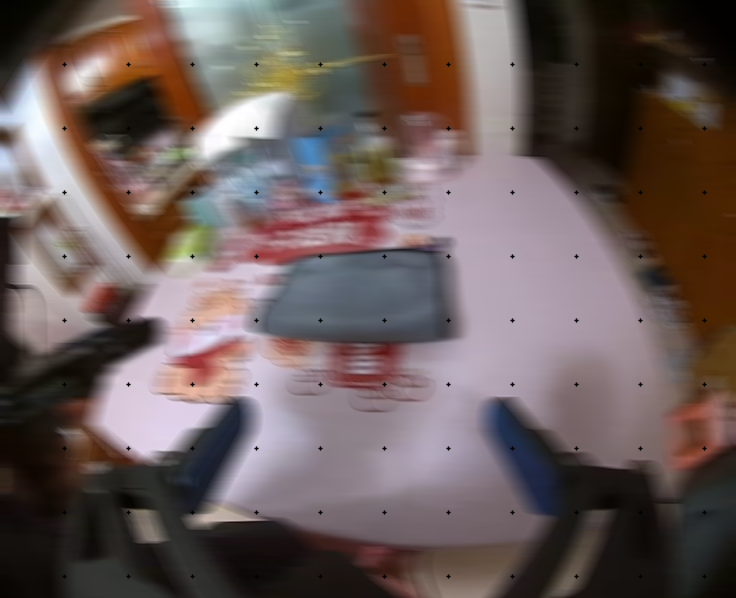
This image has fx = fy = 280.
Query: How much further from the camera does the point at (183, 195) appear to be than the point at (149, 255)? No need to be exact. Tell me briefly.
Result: It's 26 centimeters farther away.
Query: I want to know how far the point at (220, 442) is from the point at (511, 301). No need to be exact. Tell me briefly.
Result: roughly 41 centimeters
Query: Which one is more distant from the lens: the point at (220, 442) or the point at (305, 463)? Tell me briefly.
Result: The more distant is the point at (305, 463).
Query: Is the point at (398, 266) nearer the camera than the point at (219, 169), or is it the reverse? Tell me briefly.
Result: The point at (398, 266) is in front.
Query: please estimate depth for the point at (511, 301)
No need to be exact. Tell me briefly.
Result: Roughly 38 centimeters.
